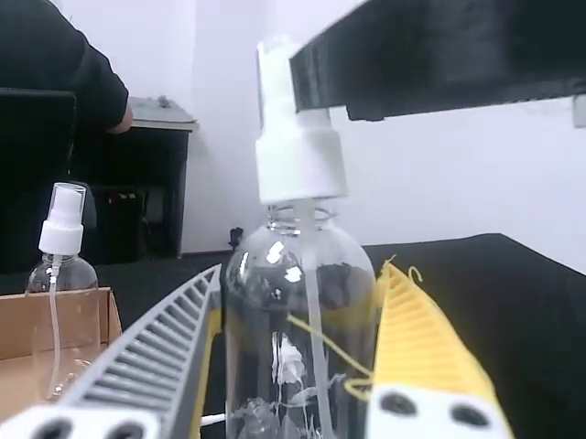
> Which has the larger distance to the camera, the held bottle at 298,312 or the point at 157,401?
Probably the held bottle at 298,312.
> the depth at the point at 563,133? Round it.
It's 77 cm away.
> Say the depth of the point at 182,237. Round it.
Its depth is about 174 cm.
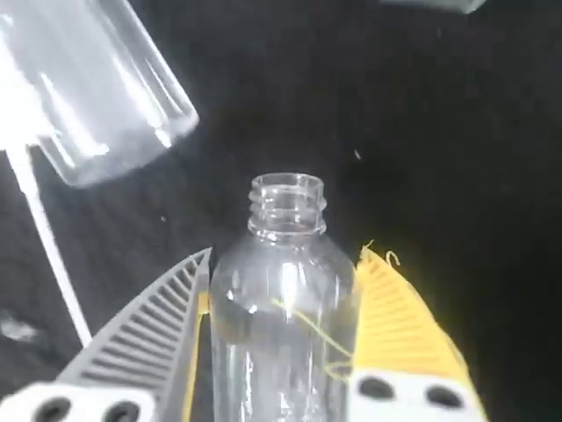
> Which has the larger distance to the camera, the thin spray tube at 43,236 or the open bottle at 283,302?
Probably the thin spray tube.
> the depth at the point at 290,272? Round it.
It's 11 cm away.
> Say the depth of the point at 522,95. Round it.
Its depth is about 12 cm.
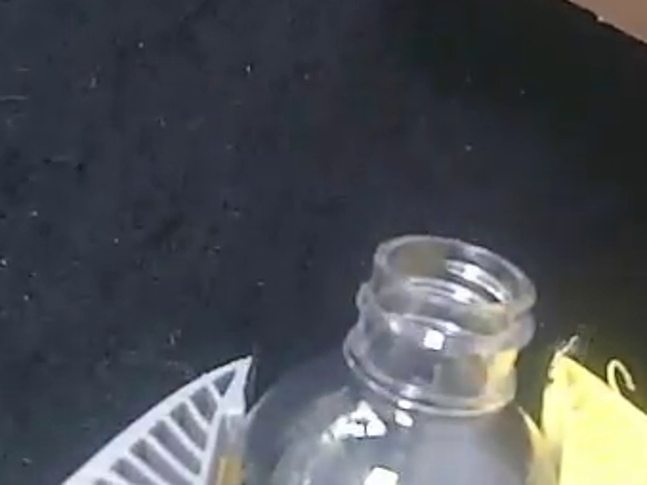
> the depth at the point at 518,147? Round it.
It's 16 cm away.
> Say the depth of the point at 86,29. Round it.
Its depth is about 17 cm.
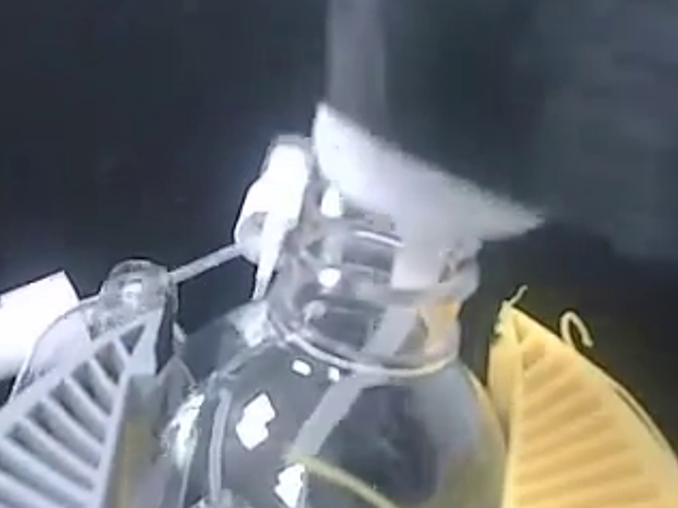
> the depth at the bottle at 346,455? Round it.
It's 11 cm away.
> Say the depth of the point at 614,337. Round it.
Its depth is about 33 cm.
